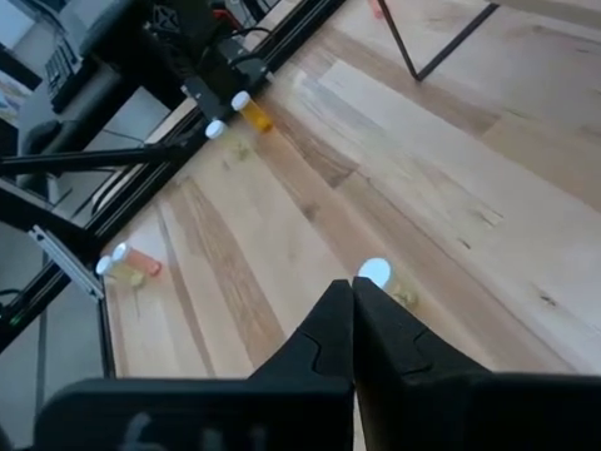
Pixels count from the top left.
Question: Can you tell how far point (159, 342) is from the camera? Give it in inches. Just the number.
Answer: 19.8

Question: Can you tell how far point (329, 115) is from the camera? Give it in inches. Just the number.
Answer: 20.5

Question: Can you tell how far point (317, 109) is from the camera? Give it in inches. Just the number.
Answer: 21.4

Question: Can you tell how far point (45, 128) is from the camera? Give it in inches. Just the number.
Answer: 37.1

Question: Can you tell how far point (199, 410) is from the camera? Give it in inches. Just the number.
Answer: 1.4

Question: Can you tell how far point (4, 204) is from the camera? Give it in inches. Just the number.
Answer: 23.3

